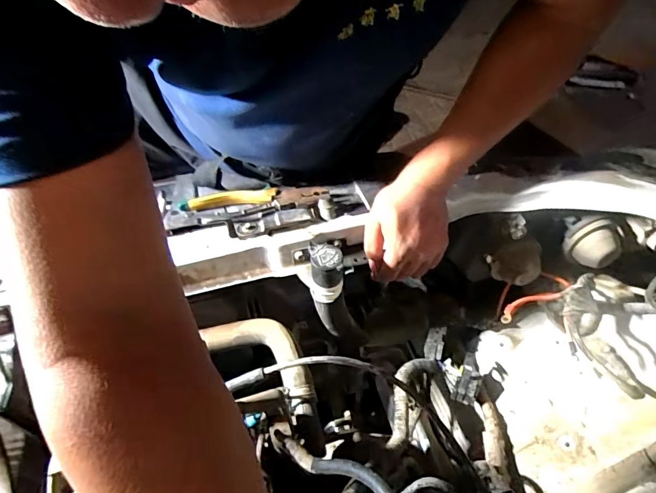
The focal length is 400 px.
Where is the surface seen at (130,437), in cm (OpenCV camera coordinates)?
(-10.7, 10.3, 21.9)

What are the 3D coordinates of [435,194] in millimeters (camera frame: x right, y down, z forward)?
(131, -63, 492)

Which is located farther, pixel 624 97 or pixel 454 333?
pixel 624 97

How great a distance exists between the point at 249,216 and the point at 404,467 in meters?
0.38

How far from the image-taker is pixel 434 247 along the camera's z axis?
0.51m

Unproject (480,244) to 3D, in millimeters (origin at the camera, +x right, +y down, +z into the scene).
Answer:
(232, -4, 616)

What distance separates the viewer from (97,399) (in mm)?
220

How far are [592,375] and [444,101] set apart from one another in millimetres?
2184

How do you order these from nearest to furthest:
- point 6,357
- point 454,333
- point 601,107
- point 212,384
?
point 212,384
point 6,357
point 454,333
point 601,107

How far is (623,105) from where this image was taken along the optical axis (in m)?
2.30

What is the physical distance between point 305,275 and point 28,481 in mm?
654

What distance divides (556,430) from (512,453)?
7.0 centimetres

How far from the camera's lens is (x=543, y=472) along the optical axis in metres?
0.53

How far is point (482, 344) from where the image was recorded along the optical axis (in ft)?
2.12

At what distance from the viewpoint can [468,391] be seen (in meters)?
0.58

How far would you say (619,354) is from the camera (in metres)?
0.55

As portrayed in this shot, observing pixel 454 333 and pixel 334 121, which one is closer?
pixel 334 121

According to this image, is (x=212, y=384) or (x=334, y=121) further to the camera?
(x=334, y=121)

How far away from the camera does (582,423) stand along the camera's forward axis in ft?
1.72

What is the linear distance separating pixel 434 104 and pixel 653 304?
214.3 cm

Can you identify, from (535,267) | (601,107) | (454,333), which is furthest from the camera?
(601,107)

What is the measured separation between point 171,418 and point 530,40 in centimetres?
47.3

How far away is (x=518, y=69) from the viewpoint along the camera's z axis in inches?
17.04
